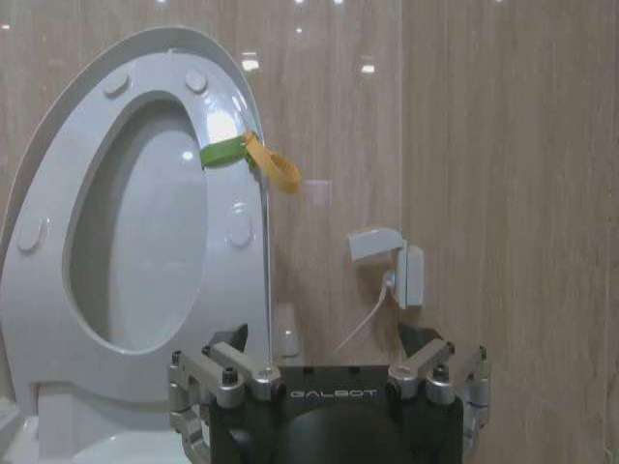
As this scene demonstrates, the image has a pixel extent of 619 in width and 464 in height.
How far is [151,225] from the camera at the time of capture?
1.672ft

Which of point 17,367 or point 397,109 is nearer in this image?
point 17,367

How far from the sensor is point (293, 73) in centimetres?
60.1

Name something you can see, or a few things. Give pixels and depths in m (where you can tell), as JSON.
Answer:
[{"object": "strap", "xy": [222, 152]}, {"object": "upright lid", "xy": [39, 193], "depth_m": 0.449}, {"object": "white wall box", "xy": [414, 276]}]

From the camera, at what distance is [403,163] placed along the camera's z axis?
2.075 feet

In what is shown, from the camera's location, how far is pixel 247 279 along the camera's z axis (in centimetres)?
43.1

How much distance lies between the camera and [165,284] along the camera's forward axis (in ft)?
1.63

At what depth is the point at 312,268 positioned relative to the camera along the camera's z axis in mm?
642

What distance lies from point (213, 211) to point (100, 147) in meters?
0.19

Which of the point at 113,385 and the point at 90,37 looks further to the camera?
the point at 90,37

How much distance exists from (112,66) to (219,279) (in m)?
0.31

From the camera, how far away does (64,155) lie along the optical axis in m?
0.46

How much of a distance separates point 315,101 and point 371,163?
14.3 cm

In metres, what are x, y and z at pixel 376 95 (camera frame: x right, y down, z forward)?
(0.129, -0.210, 0.619)

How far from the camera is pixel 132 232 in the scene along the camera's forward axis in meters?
0.51

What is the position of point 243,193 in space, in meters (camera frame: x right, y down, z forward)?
(-0.097, -0.046, 0.447)

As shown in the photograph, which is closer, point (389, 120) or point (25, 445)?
point (25, 445)

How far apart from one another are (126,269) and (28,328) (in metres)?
0.13
